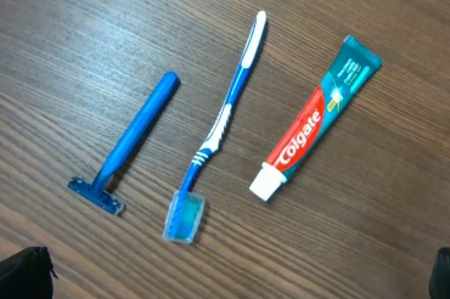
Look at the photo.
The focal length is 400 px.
Facing the camera, which way do I nudge the blue handle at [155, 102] so it gets nearer the toothpaste tube, my right or left?
A. right
B. left
B
If an outpainting tool extended the scene outward past the toothpaste tube, away from the blue handle, which border would grow, right or left?
A. right
B. left
A
